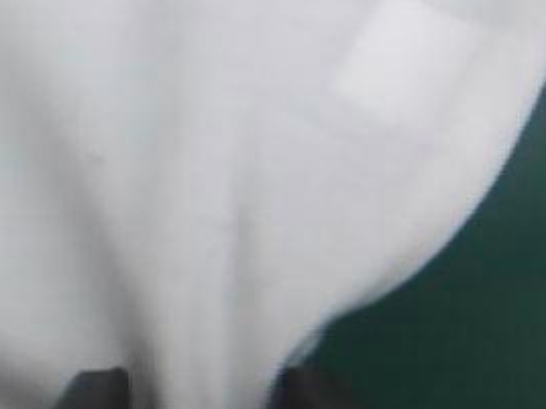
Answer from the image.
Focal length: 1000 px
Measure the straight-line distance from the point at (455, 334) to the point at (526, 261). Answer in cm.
Approximately 1.8 centimetres
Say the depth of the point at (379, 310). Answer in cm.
Approximately 18.4 centimetres
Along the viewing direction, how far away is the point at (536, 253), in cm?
Approximately 17.9 centimetres
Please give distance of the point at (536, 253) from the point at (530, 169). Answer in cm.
Approximately 1.5 centimetres
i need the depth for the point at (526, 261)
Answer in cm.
Approximately 18.0 centimetres
